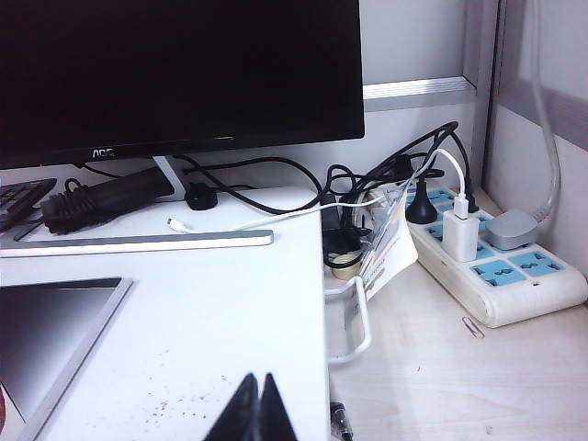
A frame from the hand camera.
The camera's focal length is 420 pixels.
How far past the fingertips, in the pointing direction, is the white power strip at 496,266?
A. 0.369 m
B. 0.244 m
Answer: B. 0.244 m
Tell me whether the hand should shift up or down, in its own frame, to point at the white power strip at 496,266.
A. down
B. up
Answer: A. down
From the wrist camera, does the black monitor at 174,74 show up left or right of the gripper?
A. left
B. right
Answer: A. left
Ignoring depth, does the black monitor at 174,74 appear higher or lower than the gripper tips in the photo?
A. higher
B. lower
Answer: A. higher
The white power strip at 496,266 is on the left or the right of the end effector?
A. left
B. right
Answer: B. right
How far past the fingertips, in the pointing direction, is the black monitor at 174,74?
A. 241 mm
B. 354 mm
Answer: B. 354 mm
